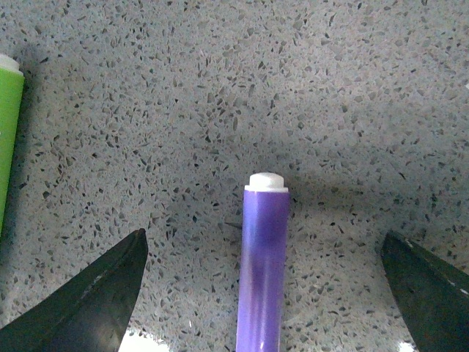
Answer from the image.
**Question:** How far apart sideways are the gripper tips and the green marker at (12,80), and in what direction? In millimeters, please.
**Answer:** left by 95 millimetres

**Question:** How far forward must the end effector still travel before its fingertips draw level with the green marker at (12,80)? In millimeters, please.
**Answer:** 39 millimetres

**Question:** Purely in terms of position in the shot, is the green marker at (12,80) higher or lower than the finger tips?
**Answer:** higher

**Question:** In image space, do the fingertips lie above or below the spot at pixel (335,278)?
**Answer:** above

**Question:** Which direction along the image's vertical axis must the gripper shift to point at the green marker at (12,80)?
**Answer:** up

